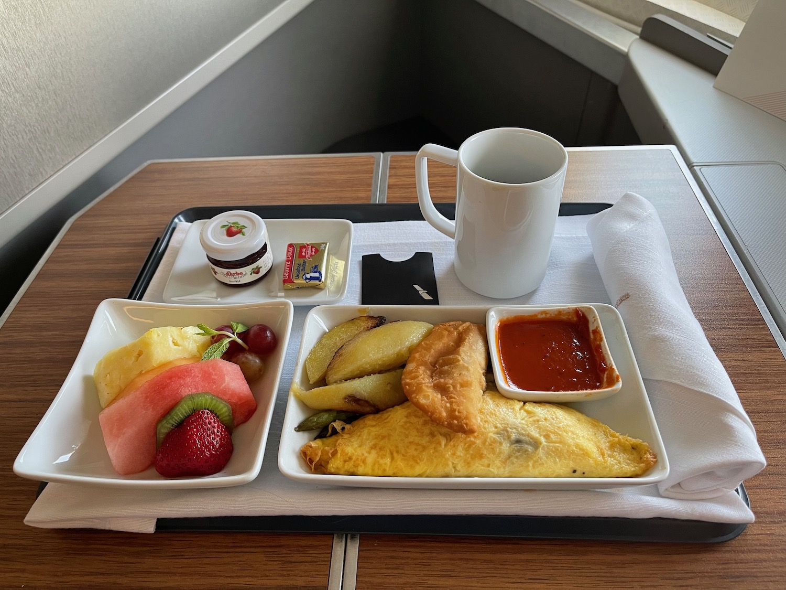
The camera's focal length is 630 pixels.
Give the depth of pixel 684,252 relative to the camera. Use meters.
Looks like 0.482 meters.
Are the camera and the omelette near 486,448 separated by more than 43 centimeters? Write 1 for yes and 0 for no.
0
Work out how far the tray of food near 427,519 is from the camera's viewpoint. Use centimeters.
The depth is 33.6 centimeters.
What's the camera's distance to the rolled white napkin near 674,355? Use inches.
The depth is 14.6 inches.
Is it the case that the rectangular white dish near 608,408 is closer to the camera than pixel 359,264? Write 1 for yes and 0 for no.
1
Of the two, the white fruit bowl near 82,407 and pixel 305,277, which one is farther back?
Pixel 305,277 lies farther out.
